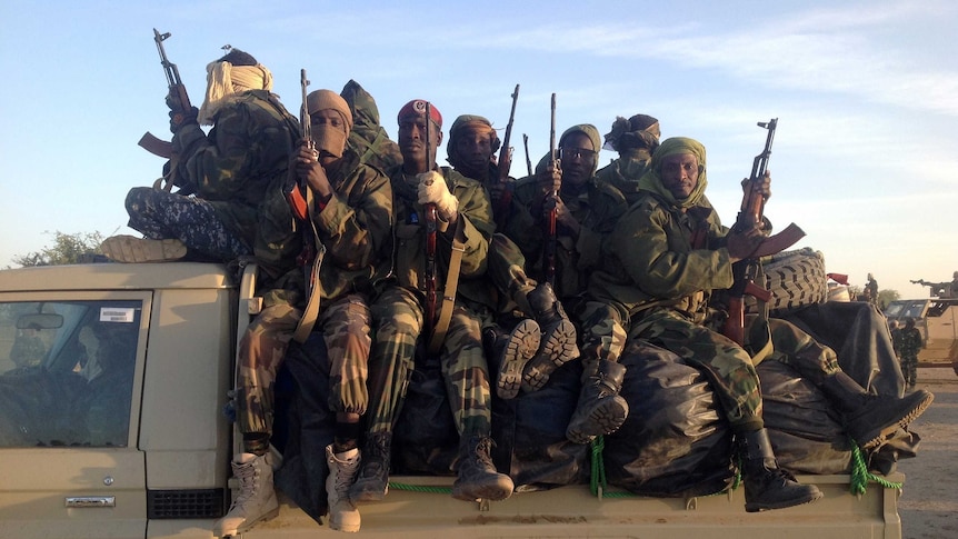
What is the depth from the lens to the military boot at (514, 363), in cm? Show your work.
Opposite edges: (512, 327), (512, 399)
Real size parallel to the image plane ≈ 29.7 cm
Apparent size = 399 − 327 = 72 px
Focal length ≈ 790 px
Distance from the camera = focal length × real size ÷ apparent size = 790 × 29.7 ÷ 72 = 325.9 cm
